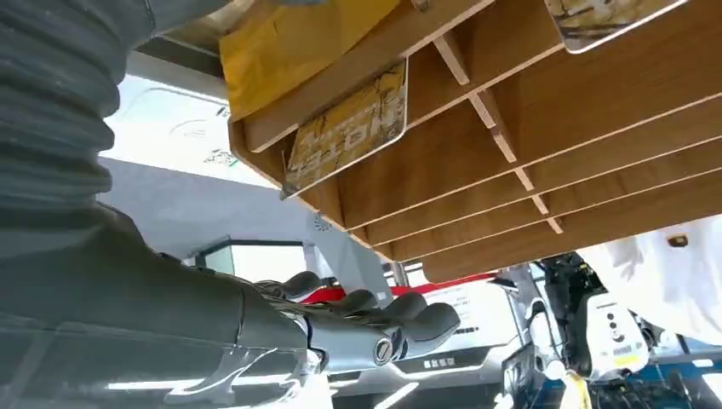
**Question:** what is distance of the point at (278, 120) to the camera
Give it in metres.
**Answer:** 0.161 m.

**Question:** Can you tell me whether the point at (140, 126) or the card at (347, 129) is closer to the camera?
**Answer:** The card at (347, 129).

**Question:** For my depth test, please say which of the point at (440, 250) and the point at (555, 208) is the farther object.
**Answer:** The point at (440, 250).

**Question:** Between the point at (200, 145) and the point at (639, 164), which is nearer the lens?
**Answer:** The point at (639, 164).

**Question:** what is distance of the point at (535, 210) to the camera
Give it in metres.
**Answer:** 0.205 m.

